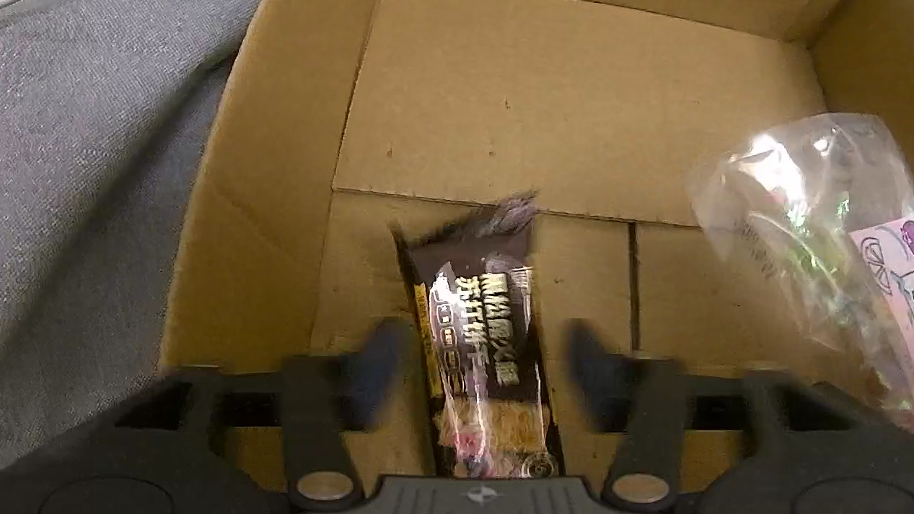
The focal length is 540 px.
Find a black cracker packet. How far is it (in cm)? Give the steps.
Location: (466, 276)
Opposite edges: (424, 355), (538, 334)
Size in the image = √((538 − 424)² + (355 − 334)²) = 116 px
Physical size ≈ 4.2 cm
Depth = focal length × physical size ÷ size in the image = 540 × 4.2 ÷ 116 = 19.6 cm
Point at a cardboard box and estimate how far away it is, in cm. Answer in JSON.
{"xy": [486, 12], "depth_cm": 27.8}
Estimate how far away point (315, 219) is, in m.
0.209
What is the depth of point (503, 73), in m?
0.262
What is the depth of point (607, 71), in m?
0.269
